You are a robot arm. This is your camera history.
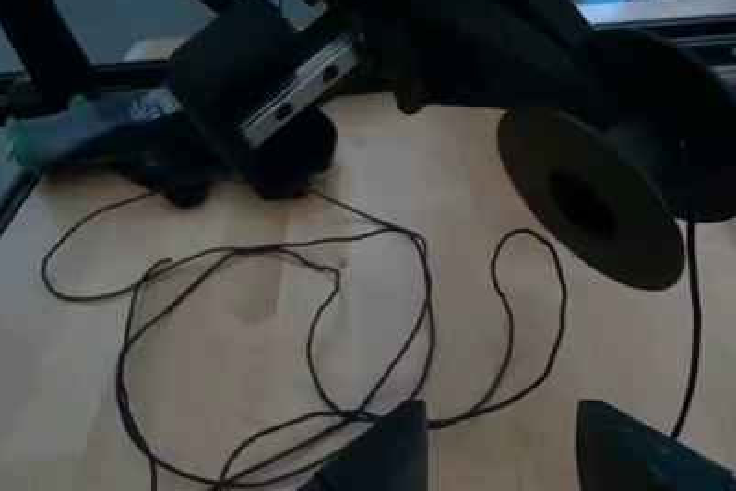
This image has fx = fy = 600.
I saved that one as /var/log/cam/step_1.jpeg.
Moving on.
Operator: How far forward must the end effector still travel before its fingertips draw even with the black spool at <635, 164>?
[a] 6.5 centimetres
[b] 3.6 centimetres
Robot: a
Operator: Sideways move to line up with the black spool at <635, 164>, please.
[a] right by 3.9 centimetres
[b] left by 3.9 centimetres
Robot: a
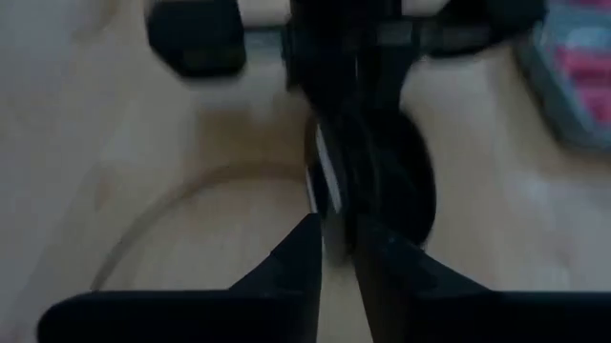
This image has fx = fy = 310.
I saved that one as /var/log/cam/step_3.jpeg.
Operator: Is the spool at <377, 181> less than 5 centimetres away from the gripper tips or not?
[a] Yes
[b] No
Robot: a
